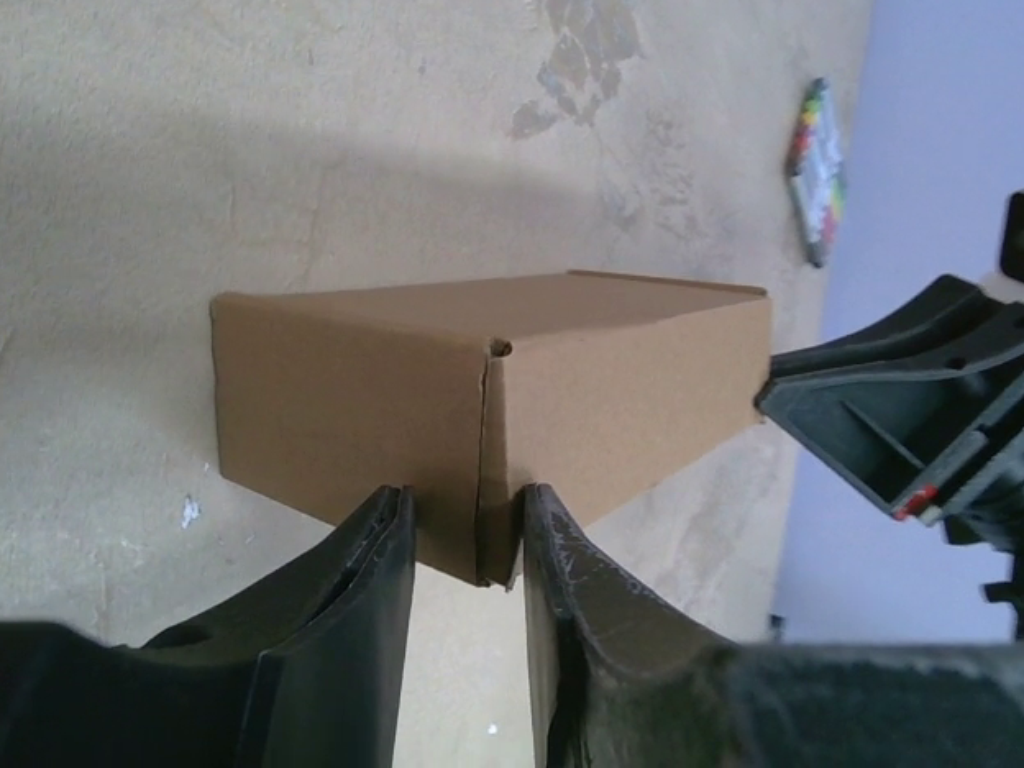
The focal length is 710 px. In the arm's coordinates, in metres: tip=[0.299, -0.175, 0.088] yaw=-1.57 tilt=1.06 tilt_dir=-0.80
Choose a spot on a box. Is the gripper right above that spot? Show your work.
Box: pixel (465, 389)
Where the gripper would land: (465, 500)
Error right in the image ≈ -0.006 m
Error up in the image ≈ 0.025 m
Image right, in the arm's axes = (cos(yaw), sin(yaw)) = (cos(-1.57), sin(-1.57)) = (0.001, -1.000)
Image up, in the arm's axes = (-sin(yaw), cos(yaw)) = (1.000, 0.001)
Move = error right × image right + error up × image up = -0.006 × (0.001, -1.000) + 0.025 × (1.000, 0.001) = (0.025, 0.006) m
Target = tip + move = (0.299, -0.175) + (0.025, 0.006) = (0.324, -0.169) m
Length of the move = √(0.025² + 0.006²) = 0.026 m
Lined up (within 0.02 m)? 0.026 ≥ 0.02, so no
